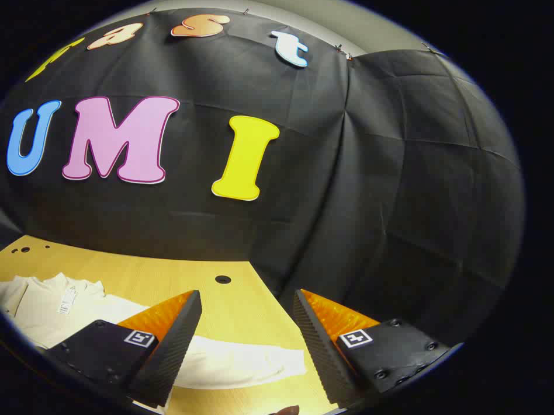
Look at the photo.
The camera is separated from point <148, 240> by 53.9 cm.
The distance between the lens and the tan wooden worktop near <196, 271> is 58.1 cm.
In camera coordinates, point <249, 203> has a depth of 66.7 cm.
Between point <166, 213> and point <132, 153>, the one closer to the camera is point <132, 153>.
